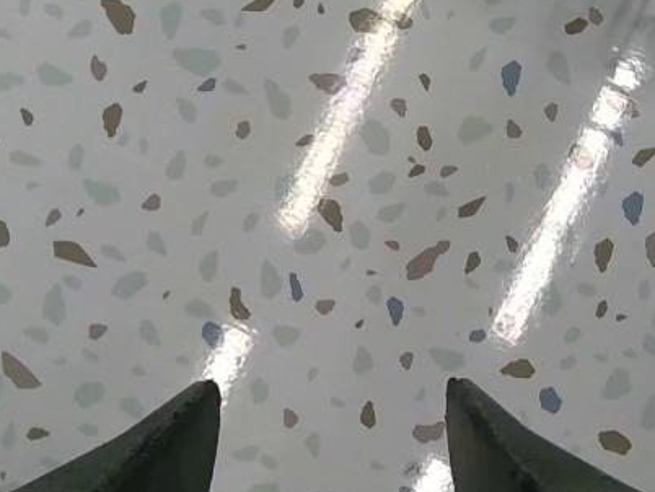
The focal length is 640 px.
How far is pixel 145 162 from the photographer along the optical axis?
367mm

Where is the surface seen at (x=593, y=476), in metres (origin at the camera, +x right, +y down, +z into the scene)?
(0.038, 0.033, 0.086)

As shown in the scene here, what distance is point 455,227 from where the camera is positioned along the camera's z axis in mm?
359

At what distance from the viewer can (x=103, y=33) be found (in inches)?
14.59

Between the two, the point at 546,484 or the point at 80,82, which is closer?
the point at 546,484

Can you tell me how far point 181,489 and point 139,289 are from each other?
26.2 cm

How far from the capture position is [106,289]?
36.4cm

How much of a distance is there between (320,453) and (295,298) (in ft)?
0.293

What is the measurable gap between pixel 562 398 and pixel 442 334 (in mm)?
79

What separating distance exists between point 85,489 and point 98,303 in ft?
0.968

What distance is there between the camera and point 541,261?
0.357 metres

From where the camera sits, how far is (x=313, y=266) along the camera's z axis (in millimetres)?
361

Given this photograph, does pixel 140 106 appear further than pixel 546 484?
Yes

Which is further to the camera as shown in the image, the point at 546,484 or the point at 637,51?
the point at 637,51

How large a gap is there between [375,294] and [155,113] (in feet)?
0.525

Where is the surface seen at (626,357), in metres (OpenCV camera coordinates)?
(0.173, 0.064, 0.352)

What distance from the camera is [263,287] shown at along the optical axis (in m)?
0.362

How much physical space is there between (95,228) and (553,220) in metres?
0.259

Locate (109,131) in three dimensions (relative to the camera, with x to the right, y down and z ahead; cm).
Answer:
(-12.1, -6.4, 36.8)

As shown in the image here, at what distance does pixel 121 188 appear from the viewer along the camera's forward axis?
36.7 cm

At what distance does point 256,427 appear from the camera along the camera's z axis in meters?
0.358
